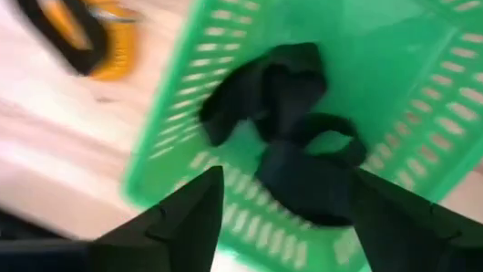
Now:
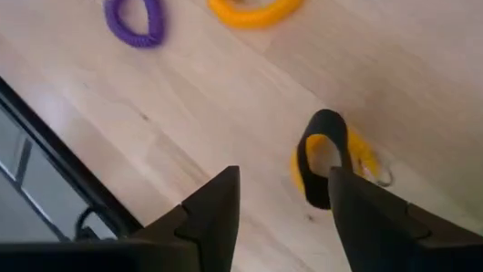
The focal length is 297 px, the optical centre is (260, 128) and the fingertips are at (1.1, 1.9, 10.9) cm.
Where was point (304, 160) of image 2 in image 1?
[46, 21]
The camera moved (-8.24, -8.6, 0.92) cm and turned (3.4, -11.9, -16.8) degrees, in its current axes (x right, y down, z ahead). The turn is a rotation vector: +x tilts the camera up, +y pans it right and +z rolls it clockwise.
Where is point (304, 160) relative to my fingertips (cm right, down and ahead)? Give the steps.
Same point in image 1: (46, 21)
Lens distortion: small
Without the rotation = (46, 21) rotated by (-3.4, 11.9, 16.8) degrees = (162, 9)
Parallax in y = 9 - 160 = -151 px
Pixels from centre = 9 - 128 = -119 px
Depth = (focal length * move down - pixels from centre * move ahead) / parallax = (297 * (-8.6) - (-119) * 0.92) / (-151) = (-2554.2 - (-109.48)) / (-151) = -2444.72 / (-151) = 16.2 cm
Right of the camera = (x - centre x) * depth / focal length = (304 - 260) * 16.2 / 297 = 2.4 cm
Down from the camera = (y - centre y) * depth / focal length = (160 - 128) * 16.2 / 297 = 1.7 cm
From the fingertips = (right, down, depth) - fingertips = (2.4, 1.7, 16.2) - (1.1, 1.9, 10.9) = (1.3, -0.2, 5.3) cm
Between the fingers? no
